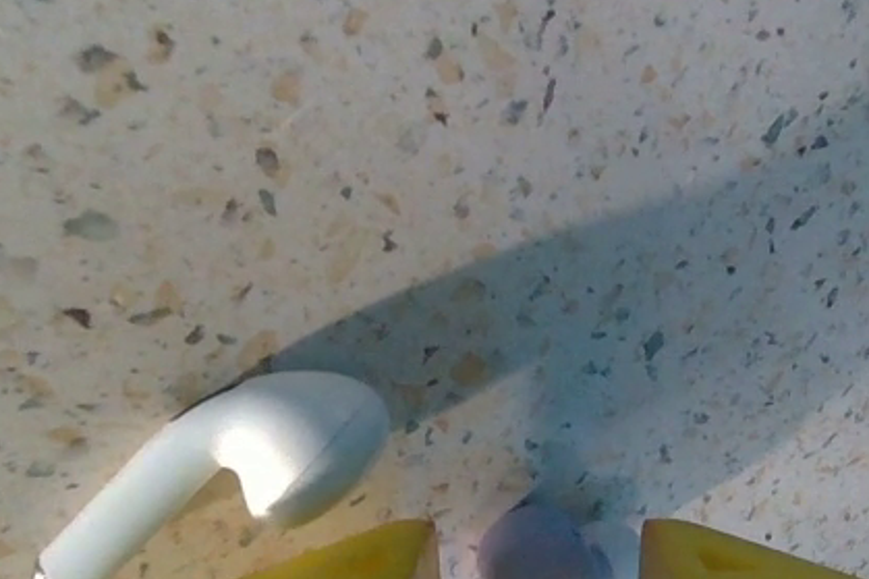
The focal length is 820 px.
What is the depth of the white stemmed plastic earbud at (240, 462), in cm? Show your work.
Physical span ≈ 3.0 cm
Endpoints: (67, 525), (385, 411)
Apparent span = √((385 - 67)² + (525 - 411)²) = 338 px
Depth = focal length · physical span / apparent span = 820 · 3.0 / 338 = 7.3 cm
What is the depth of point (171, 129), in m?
0.066
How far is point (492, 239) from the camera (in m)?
0.087
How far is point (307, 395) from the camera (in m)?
0.074
